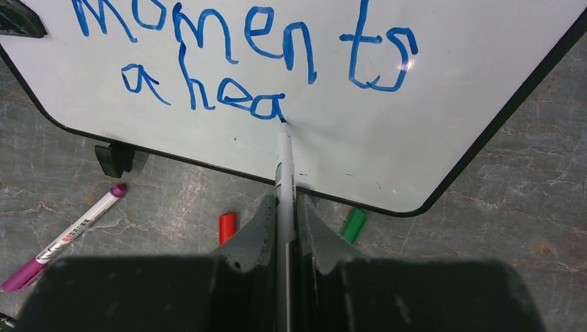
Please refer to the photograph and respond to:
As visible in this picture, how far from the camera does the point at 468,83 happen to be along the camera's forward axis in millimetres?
136

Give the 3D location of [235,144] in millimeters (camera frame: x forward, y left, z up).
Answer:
(206, 39, 16)

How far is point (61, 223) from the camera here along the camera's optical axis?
0.868ft

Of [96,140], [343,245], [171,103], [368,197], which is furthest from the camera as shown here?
[96,140]

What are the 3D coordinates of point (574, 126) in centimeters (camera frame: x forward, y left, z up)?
(23.6, -22.6, 3.2)

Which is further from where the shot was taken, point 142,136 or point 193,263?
point 142,136

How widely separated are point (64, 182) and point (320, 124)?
0.779 feet

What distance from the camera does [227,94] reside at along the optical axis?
0.17 metres

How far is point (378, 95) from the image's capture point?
0.15m

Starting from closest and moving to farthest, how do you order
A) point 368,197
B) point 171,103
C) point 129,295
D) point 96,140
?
1. point 129,295
2. point 171,103
3. point 368,197
4. point 96,140

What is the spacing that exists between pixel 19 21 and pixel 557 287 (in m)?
0.42

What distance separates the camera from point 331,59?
0.14 meters

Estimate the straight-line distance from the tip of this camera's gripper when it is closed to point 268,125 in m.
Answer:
0.06

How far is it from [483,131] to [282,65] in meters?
0.11

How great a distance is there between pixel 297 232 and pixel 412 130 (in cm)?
9.6

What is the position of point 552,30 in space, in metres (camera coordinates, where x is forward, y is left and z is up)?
(0.112, -0.099, 0.052)

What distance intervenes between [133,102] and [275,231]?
0.488ft

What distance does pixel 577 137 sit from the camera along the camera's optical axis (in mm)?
236

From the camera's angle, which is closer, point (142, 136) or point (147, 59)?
point (147, 59)

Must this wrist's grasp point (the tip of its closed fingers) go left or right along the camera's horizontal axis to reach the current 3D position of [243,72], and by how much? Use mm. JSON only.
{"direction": "left", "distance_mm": 25}

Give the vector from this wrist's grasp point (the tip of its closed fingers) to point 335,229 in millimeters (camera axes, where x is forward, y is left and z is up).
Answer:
(103, -38, -35)

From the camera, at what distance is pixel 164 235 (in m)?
0.26

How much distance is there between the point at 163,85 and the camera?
0.583 ft

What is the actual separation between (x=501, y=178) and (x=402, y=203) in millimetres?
98

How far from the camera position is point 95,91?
193 millimetres

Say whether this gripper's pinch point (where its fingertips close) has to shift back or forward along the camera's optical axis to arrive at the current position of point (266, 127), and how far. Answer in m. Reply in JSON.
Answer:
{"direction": "forward", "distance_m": 0.038}
